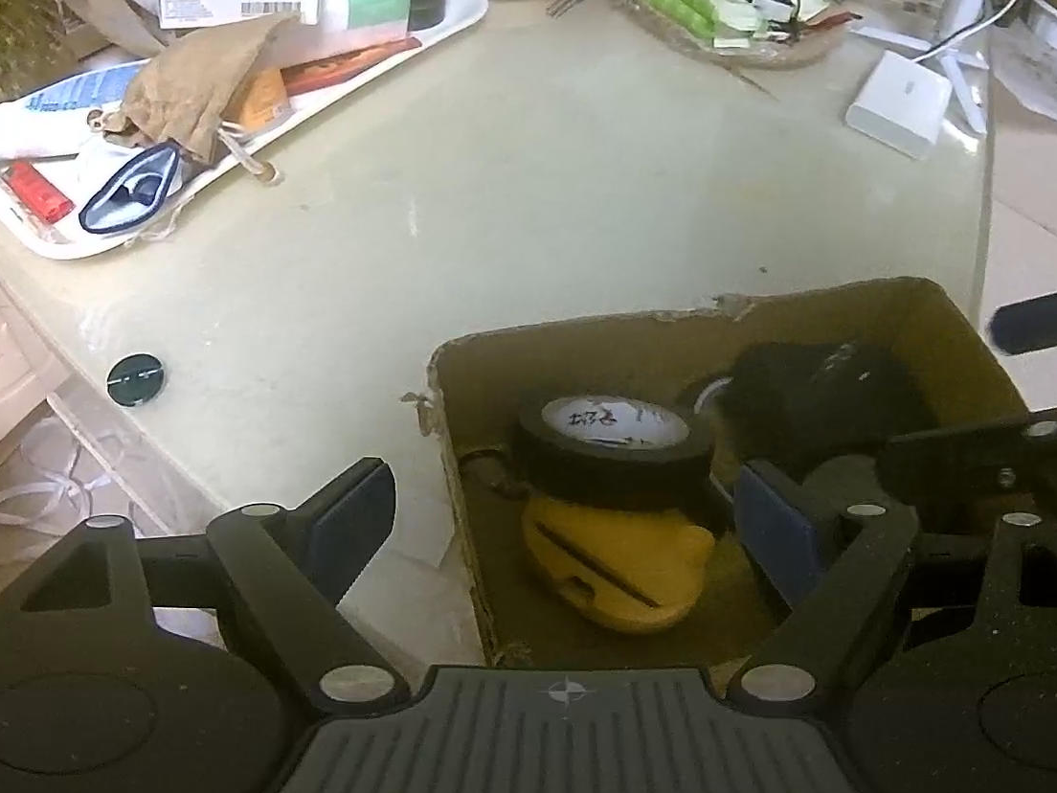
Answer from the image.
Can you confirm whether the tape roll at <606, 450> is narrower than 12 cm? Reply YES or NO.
YES
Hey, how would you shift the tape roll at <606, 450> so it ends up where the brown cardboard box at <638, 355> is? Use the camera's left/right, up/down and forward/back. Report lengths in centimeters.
Right: 1.6 cm, up: 2.7 cm, forward: 5.8 cm
